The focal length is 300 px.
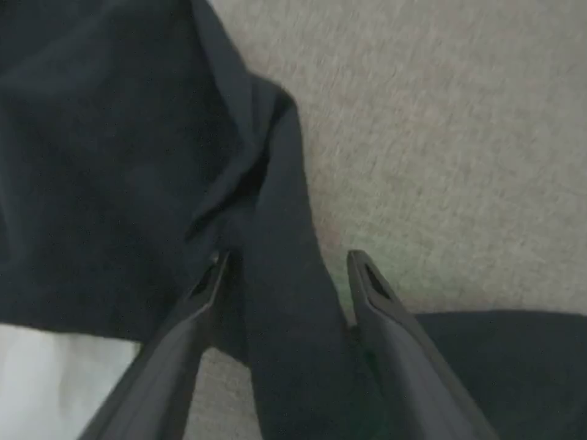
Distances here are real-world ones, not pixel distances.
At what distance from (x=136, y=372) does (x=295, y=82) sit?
0.117 metres

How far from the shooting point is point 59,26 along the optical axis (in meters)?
0.107

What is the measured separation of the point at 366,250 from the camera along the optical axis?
122mm

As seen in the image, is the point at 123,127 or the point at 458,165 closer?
the point at 123,127

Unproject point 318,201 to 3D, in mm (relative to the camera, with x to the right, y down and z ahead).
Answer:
(10, -7, 122)

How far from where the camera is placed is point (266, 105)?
4.23 inches

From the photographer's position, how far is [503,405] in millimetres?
113

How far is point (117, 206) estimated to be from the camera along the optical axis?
10.5 cm

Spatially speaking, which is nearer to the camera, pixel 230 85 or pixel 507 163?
pixel 230 85

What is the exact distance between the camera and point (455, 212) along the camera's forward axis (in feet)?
0.422

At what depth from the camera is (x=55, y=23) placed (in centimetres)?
10.7

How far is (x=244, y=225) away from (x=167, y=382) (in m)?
0.054

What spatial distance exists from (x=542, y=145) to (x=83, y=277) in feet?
0.653

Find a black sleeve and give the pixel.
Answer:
(279,317)

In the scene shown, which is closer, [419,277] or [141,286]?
[141,286]

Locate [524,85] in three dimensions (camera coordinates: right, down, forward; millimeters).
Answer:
(113, -66, 146)

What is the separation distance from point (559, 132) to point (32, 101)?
222mm

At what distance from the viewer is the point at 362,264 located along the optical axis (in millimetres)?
100
